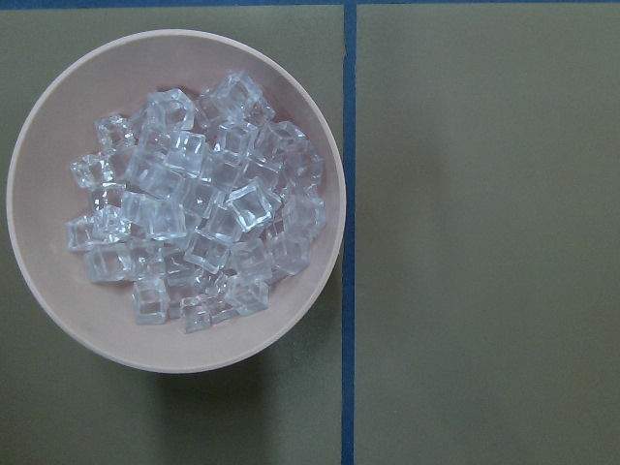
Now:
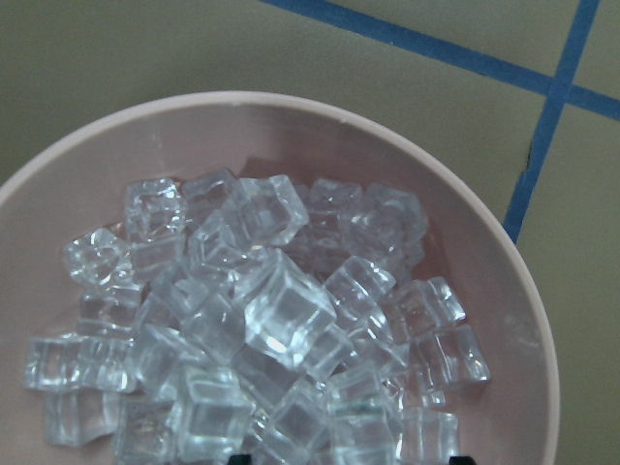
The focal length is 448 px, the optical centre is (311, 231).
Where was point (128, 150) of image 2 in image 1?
[83, 90]
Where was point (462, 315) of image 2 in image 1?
[303, 135]
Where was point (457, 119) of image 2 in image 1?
[292, 36]
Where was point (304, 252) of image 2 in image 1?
[203, 130]
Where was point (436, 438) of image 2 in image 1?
[312, 213]
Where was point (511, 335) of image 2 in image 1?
[313, 125]
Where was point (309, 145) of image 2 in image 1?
[177, 61]
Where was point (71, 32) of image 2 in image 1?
[46, 61]
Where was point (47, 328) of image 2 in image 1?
[74, 217]
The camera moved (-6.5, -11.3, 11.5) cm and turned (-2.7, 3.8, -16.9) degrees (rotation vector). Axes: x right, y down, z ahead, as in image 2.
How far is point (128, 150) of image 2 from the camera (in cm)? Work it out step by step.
Same point in image 1: (83, 90)
Lens distortion: small
With the camera's turn undone = (83, 90) rotated by (2.7, -3.8, 16.9) degrees = (97, -7)
Shift in y = -7 - 150 = -157 px
Pixels from centre = -7 - 231 = -238 px
Depth = (focal length * move down - pixels from centre * move ahead) / shift = (448 * (-11.3) - (-238) * 11.5) / (-157) = (-5062.4 - (-2737)) / (-157) = -2325.4 / (-157) = 14.8 cm
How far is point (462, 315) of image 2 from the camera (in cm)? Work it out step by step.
Same point in image 1: (303, 135)
Lens distortion: small
With the camera's turn undone = (303, 135) rotated by (2.7, -3.8, 16.9) degrees = (305, 110)
Shift in y = 110 - 315 = -205 px
Pixels from centre = 110 - 231 = -121 px
Depth = (focal length * move down - pixels from centre * move ahead) / shift = (448 * (-11.3) - (-121) * 11.5) / (-205) = (-5062.4 - (-1391.5)) / (-205) = -3670.9 / (-205) = 17.9 cm
